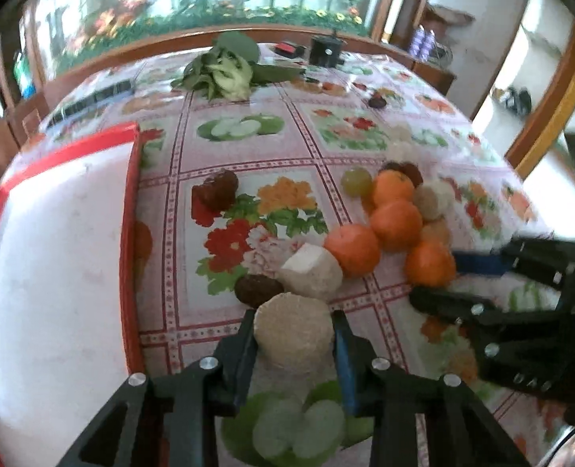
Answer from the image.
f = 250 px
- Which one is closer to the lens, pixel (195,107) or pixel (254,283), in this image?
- pixel (254,283)
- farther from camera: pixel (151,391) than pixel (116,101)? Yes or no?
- no
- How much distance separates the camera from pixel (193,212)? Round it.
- 16 cm
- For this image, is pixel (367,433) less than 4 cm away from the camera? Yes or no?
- no
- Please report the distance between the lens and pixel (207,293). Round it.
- 13 cm
